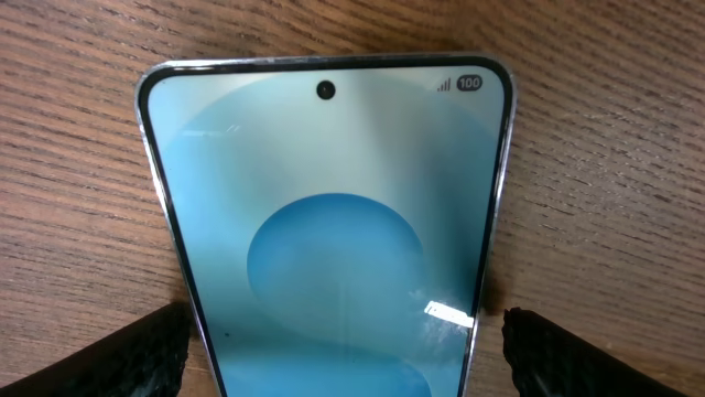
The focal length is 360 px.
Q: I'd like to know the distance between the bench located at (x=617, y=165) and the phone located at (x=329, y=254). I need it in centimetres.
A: Straight line: 7 cm.
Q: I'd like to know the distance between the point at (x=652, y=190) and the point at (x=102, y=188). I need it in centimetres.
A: Straight line: 13 cm.
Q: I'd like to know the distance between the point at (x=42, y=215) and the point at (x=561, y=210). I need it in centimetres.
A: Straight line: 12 cm.
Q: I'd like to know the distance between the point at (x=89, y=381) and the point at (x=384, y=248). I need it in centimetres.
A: Straight line: 6 cm.
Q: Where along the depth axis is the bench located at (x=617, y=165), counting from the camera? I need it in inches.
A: It's roughly 3 in from the lens.
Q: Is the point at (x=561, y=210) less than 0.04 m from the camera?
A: no
